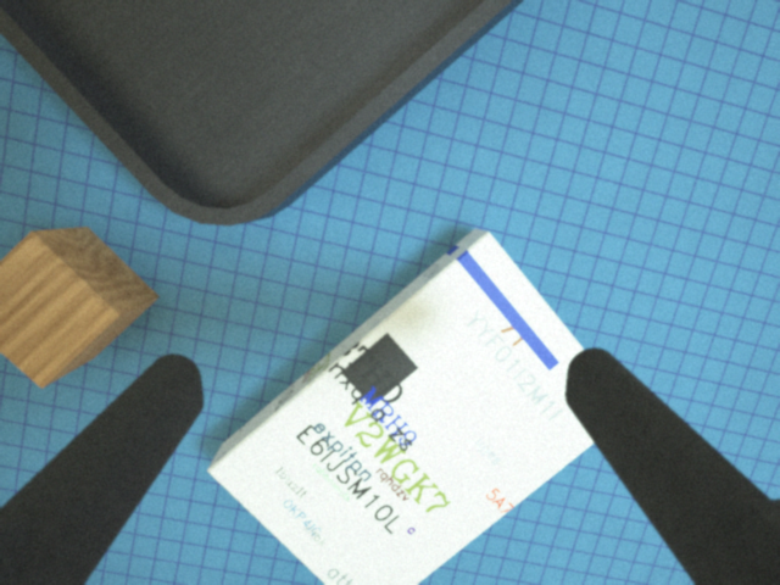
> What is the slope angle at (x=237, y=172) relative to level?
0 degrees
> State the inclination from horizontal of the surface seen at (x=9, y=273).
0 degrees
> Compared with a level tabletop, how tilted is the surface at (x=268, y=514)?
0 degrees
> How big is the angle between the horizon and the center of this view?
80 degrees
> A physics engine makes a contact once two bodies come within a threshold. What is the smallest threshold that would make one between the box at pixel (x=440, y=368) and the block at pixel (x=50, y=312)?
0.053 m
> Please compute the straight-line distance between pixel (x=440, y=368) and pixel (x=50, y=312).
0.115 m
